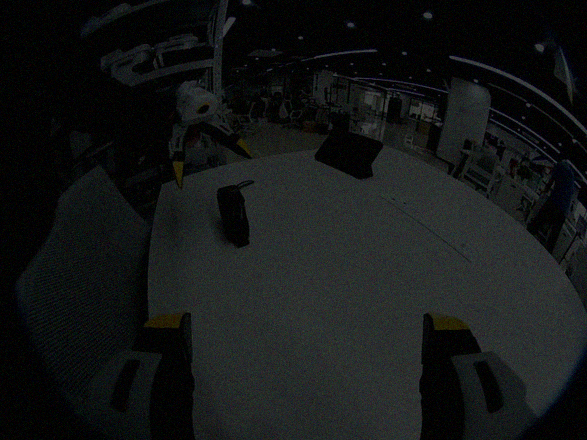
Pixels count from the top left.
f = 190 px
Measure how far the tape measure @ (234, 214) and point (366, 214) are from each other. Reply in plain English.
Between the tape measure @ (234, 214) and point (366, 214), the distance is 11.4 in.

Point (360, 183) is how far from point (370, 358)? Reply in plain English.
The estimated distance from point (360, 183) to point (370, 358) is 19.1 in.

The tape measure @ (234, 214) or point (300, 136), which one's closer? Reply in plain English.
In the depth comparison of point (300, 136) and the tape measure @ (234, 214), the closer one is the tape measure @ (234, 214).

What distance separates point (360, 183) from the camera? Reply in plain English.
Along the camera's viewing axis, point (360, 183) is 22.2 in out.

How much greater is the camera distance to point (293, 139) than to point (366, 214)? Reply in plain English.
With point (366, 214) set to zero depth, point (293, 139) sits at 131.2 in.

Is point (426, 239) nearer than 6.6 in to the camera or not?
Nope

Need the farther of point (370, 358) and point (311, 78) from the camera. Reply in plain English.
Depth comparison of point (370, 358) and point (311, 78): the farther is point (311, 78).

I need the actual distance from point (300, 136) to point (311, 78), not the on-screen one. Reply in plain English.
Point (311, 78) lies at a distance from point (300, 136) of about 122.7 in.

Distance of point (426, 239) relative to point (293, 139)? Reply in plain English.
Point (293, 139) and point (426, 239) are 152.3 in apart.

